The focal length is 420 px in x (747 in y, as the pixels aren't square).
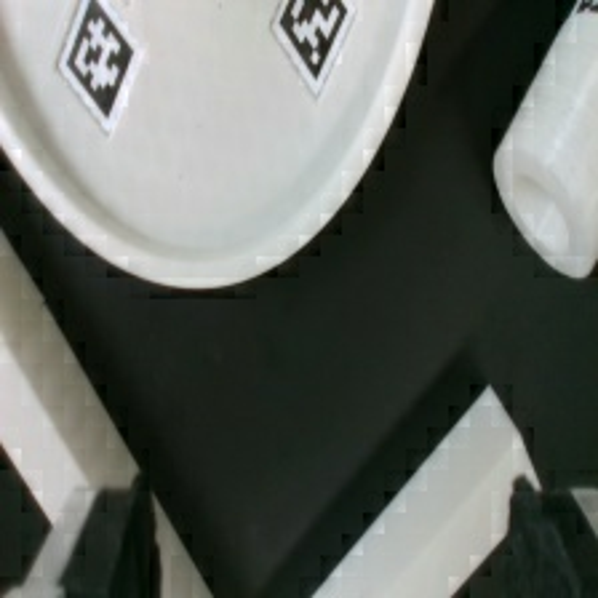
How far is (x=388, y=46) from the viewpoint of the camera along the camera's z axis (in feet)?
0.575

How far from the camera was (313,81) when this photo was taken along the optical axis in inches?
6.95

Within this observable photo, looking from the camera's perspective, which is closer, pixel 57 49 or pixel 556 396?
pixel 57 49

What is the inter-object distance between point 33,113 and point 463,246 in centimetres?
18.5

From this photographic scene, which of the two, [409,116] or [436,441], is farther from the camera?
[436,441]

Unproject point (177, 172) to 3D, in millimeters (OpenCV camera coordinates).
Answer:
(-53, -29, 179)

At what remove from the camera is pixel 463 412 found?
207mm

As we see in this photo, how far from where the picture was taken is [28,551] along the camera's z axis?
0.211 meters

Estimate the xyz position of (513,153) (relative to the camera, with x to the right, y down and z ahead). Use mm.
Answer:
(85, -32, 170)

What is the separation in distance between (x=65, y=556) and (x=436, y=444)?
17.6 centimetres

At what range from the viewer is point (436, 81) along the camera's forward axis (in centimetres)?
18.1

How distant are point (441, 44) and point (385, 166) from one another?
36 mm

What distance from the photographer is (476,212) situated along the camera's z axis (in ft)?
0.627

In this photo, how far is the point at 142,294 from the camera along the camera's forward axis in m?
0.192

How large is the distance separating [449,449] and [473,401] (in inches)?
0.83

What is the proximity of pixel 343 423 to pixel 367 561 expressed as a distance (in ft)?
0.126

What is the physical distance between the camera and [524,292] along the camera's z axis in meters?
0.199

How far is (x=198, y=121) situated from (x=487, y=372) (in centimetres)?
14.9

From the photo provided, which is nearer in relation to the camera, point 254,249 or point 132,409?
point 254,249

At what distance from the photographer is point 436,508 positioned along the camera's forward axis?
19.4 cm

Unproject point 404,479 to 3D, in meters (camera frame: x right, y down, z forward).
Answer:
(0.051, 0.052, 0.211)
